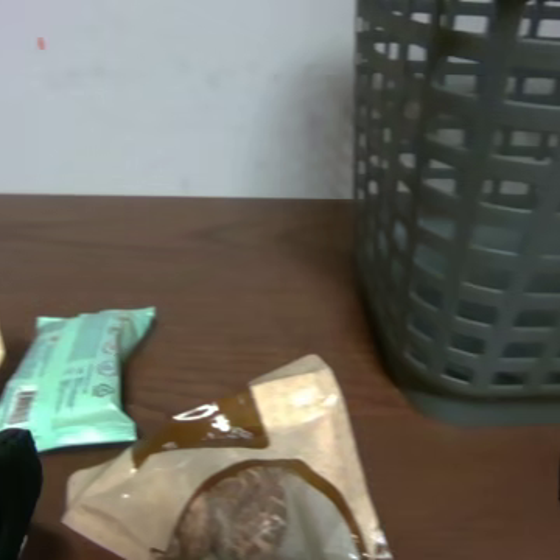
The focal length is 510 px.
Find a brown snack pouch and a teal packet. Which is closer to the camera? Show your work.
Brown snack pouch: at (240, 487), depth ≈ 23.1 cm
Teal packet: at (61, 397), depth ≈ 28.9 cm
Compare the depths: 23.1 < 28.9
Closer to the camera: brown snack pouch
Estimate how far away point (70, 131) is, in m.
0.572
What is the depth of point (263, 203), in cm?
61.4
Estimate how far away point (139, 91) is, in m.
0.553
